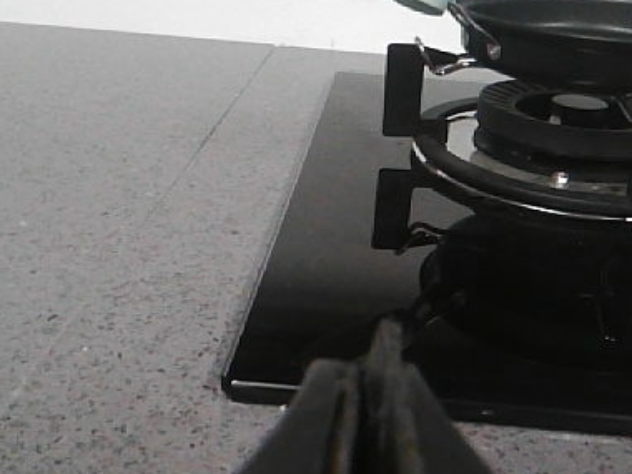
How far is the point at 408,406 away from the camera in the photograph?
95 mm

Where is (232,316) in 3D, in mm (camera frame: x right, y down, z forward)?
(-30, 29, 298)

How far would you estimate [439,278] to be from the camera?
0.321 m

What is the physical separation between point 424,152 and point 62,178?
18.4 centimetres

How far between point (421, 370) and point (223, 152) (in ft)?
0.771

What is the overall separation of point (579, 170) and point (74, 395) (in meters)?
0.263

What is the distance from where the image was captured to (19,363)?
0.266 meters

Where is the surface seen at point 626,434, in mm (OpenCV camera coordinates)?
(94, 60, 242)

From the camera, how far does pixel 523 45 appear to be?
365 mm

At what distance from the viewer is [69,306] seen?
300 millimetres

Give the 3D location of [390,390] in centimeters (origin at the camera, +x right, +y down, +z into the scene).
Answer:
(0.9, 1.9, 10.0)

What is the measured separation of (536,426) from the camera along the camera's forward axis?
0.803ft

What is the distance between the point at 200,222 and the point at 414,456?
0.975 ft

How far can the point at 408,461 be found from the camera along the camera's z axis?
0.270ft

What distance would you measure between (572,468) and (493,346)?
5.8 centimetres

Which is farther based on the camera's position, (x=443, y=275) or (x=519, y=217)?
(x=519, y=217)

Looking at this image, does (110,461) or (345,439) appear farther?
(110,461)

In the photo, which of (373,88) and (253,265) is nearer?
(253,265)

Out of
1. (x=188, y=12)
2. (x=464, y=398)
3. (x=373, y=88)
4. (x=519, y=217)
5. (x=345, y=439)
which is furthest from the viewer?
(x=188, y=12)

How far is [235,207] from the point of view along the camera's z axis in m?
0.391

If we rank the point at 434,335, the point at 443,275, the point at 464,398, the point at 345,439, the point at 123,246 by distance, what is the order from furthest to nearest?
the point at 123,246 > the point at 443,275 > the point at 434,335 > the point at 464,398 > the point at 345,439

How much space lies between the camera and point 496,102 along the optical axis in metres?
0.434

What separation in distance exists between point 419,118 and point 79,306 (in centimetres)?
21.8
